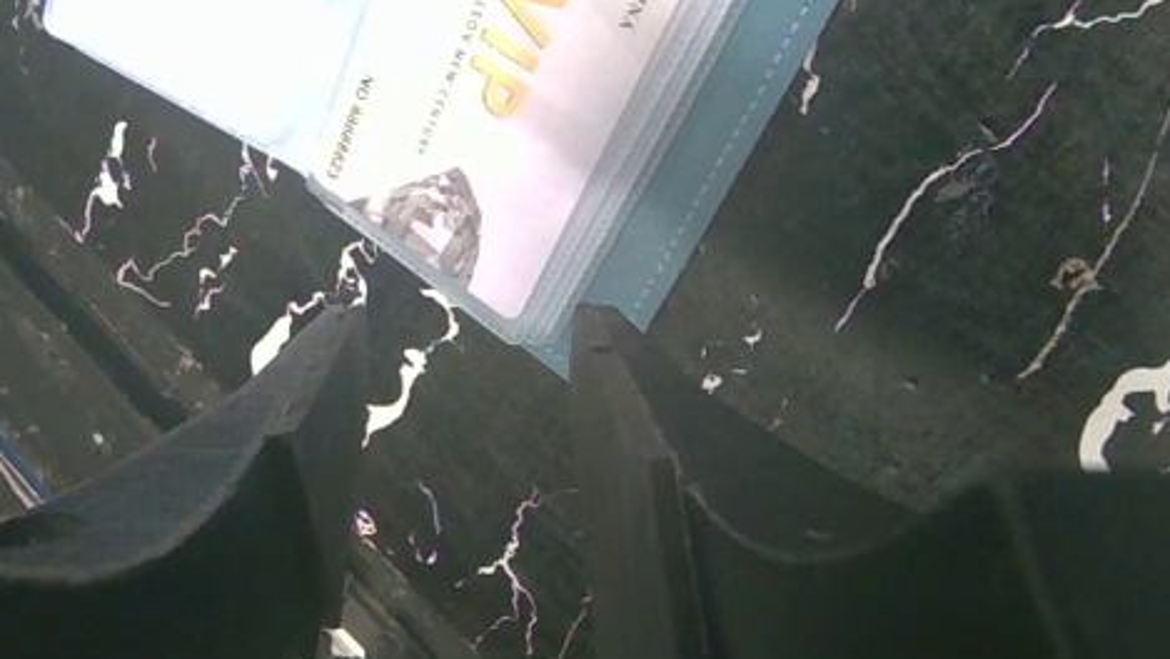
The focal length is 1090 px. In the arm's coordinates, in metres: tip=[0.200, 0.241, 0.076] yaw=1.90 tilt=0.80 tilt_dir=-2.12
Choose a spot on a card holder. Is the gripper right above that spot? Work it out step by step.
Card holder: pixel (782, 51)
Where the gripper would land: (635, 218)
Gap right in the picture ~ 0.024 m
Gap up in the picture ~ 0.032 m
Picture right, in the arm's axes = (cos(yaw), sin(yaw)) = (cos(1.90), sin(1.90)) = (-0.323, 0.946)
Picture up, in the arm's axes = (-sin(yaw), cos(yaw)) = (-0.946, -0.323)
Move = gap right * picture right + gap up * picture up = 0.024 * (-0.323, 0.946) + 0.032 * (-0.946, -0.323) = (-0.038, 0.012) m
Target = tip + move = (0.200, 0.241) + (-0.038, 0.012) = (0.162, 0.253) m
Distance to move = sqrt((-0.038)**2 + 0.012**2) = 0.040 m
Lined up (within 0.02 m)? 0.040 >= 0.02, so no
